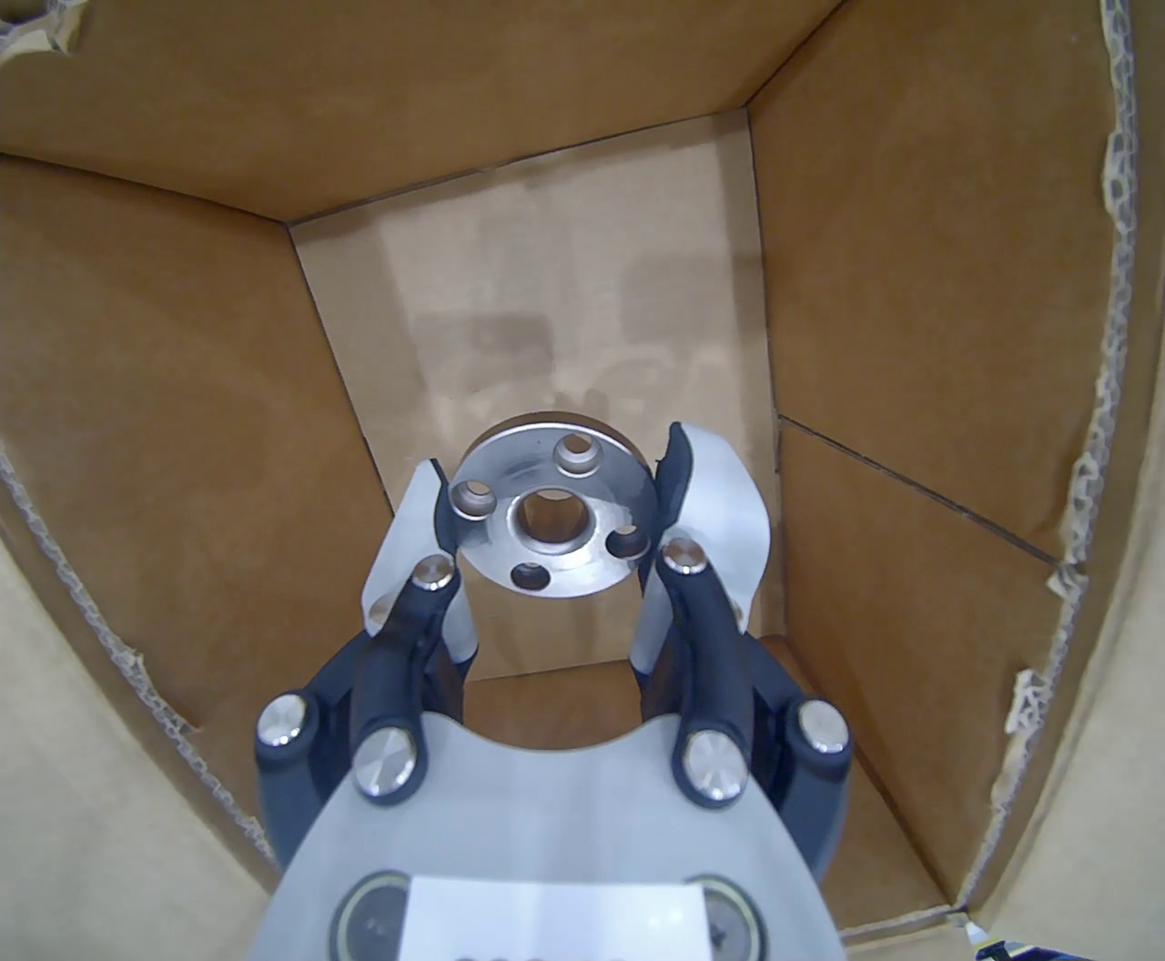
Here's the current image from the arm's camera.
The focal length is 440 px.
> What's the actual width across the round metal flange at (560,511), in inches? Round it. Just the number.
2
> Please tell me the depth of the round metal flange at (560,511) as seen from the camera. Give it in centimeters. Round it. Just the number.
11
